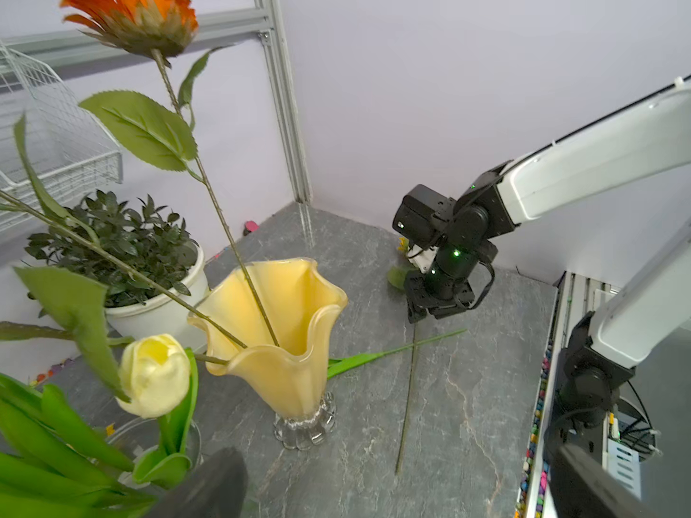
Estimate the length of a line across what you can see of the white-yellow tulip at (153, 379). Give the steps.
Real size ≈ 4.0 cm
Opposite edges: (151, 417), (157, 336)
Size in the image = sqrt((157 - 151)^2 + (417 - 336)^2) = 81 px
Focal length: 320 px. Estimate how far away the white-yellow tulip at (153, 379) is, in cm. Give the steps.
Distance = focal length * real size / size in the image = 320 * 4.0 / 81 = 15.8 cm
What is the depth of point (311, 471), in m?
0.422
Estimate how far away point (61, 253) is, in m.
0.405
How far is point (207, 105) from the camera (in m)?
0.648
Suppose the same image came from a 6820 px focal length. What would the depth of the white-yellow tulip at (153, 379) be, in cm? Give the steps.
Distance = focal length * real size / size in the image = 6820 * 4.0 / 81 = 336.8 cm
